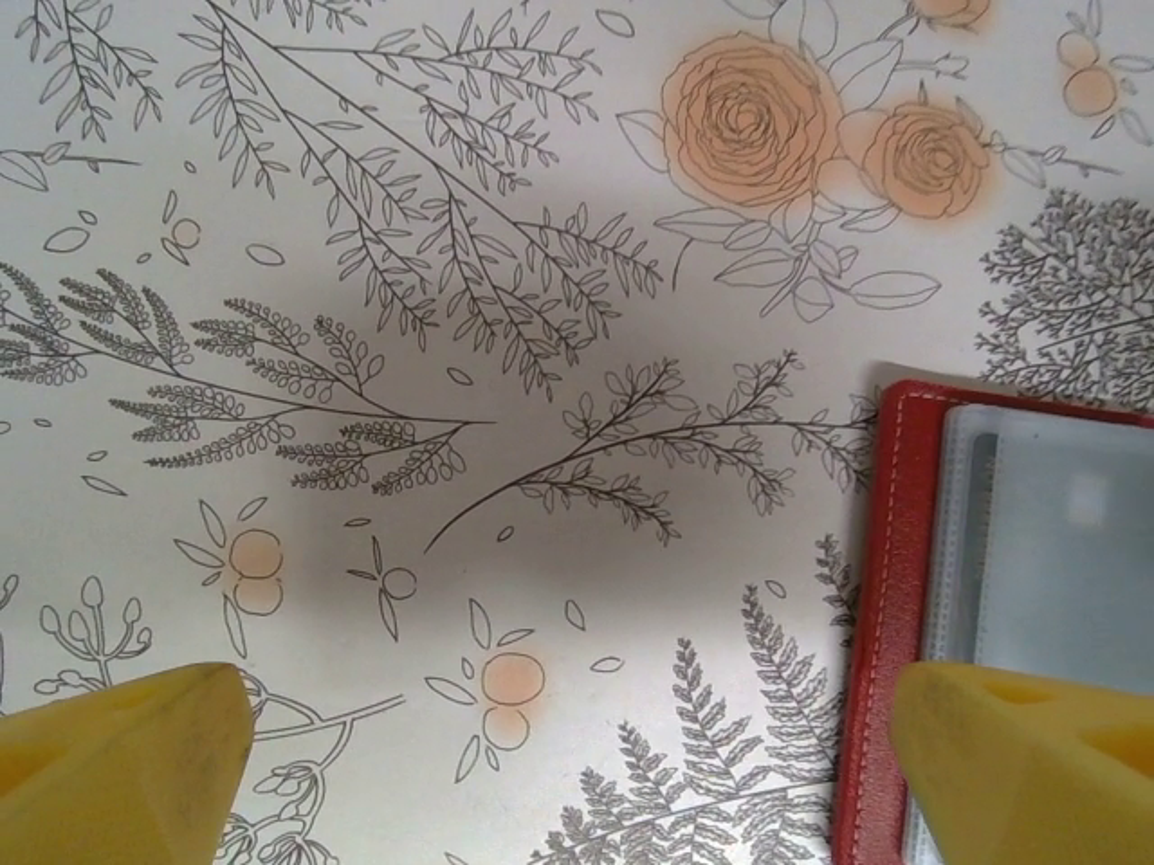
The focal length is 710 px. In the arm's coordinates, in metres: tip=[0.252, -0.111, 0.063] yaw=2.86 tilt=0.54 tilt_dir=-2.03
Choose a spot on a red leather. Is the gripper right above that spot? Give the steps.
Red leather: at (871, 788)
Going straight down, the gripper lands at: (569, 618)
Offset right in the image ≈ 0.060 m
Offset up in the image ≈ -0.036 m
Image right, in the arm's axes = (cos(yaw), sin(yaw)) = (cos(2.86), sin(2.86)) = (-0.961, 0.278)
Image up, in the arm's axes = (-sin(yaw), cos(yaw)) = (-0.278, -0.961)
Move = offset right × image right + offset up × image up = 0.060 × (-0.961, 0.278) + (-0.036) × (-0.278, -0.961) = (-0.048, 0.051) m
Target = tip + move = (0.252, -0.111) + (-0.048, 0.051) = (0.204, -0.060) m
Length of the move = √((-0.048)² + 0.051²) = 0.070 m
Lined up (within 0.02 m)? 0.070 ≥ 0.02, so no
